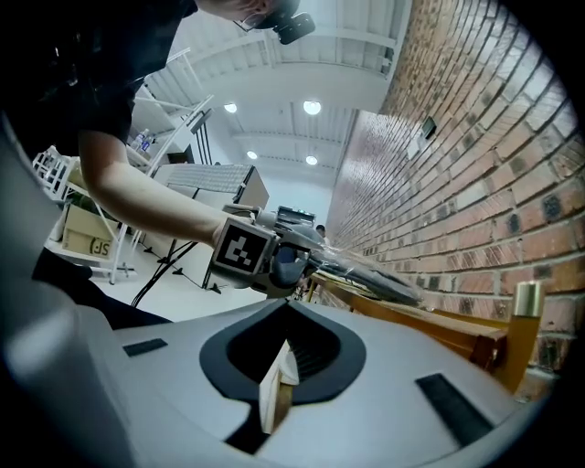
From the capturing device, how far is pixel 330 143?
5087 mm

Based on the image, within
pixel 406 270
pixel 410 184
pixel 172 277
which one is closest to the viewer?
pixel 406 270

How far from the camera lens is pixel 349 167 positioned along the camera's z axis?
274.6cm

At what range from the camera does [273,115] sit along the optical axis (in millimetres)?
4477

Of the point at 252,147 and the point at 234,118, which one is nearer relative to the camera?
the point at 234,118

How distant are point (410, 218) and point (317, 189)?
6281 millimetres

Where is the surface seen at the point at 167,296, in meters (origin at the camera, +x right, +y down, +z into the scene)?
(-1.080, 0.579, 0.919)

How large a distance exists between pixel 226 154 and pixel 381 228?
702.4cm

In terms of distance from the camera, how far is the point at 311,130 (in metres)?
4.821

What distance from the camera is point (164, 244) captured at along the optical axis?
68.53 inches

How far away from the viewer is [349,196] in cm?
209.3

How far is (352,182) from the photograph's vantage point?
7.013ft

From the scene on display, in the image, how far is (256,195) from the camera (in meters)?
2.135

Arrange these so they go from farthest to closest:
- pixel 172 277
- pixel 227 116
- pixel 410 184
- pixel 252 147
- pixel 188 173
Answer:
1. pixel 252 147
2. pixel 227 116
3. pixel 188 173
4. pixel 172 277
5. pixel 410 184

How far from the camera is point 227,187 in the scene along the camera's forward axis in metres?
1.775

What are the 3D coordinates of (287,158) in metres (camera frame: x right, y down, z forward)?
(-0.104, -3.807, 6.704)

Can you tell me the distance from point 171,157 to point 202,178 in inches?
110.88

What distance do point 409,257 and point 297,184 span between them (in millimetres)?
6650

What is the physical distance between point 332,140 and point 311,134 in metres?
0.906

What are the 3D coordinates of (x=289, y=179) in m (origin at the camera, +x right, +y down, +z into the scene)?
(-0.009, -2.640, 6.756)

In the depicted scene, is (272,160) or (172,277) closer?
(172,277)

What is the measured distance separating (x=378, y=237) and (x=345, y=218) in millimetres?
1253
